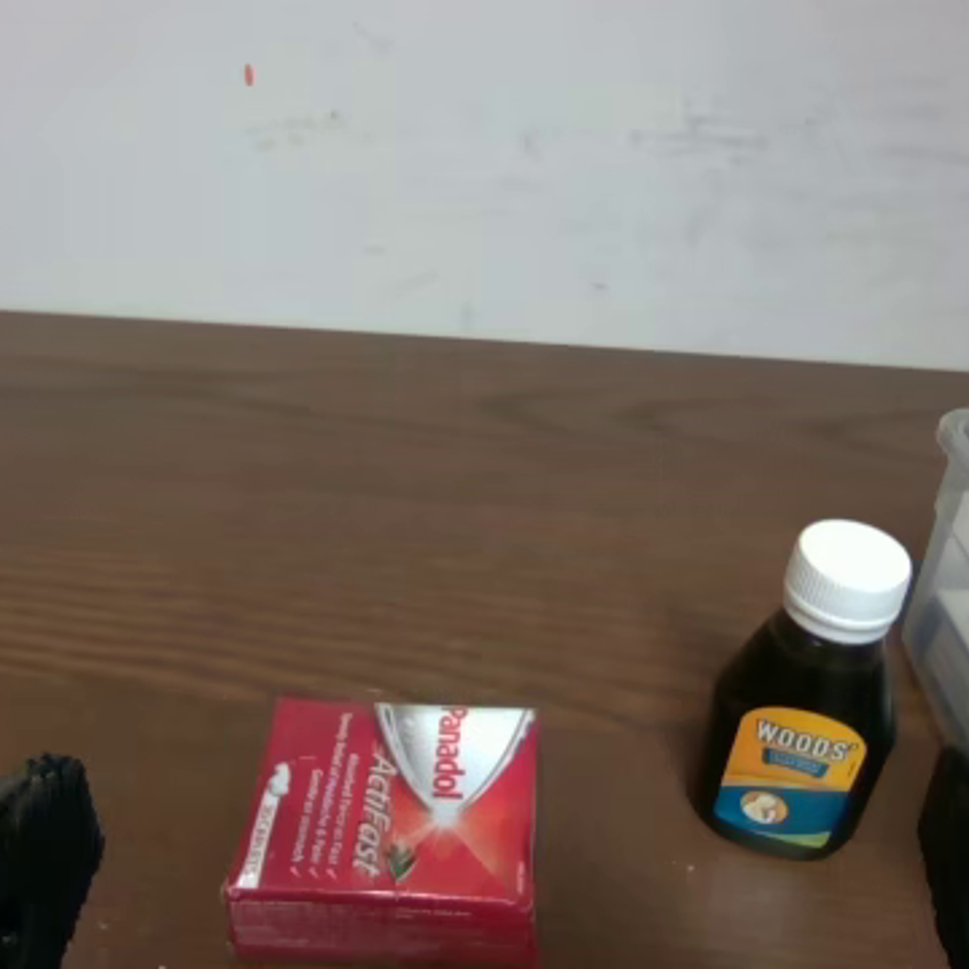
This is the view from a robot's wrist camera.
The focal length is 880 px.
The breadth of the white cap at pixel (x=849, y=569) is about 1.1 in.
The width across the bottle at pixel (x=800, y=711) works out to 1.8 in.
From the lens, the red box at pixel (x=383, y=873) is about 9.4 in away.
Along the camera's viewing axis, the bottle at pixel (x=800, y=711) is 9.7 in out.
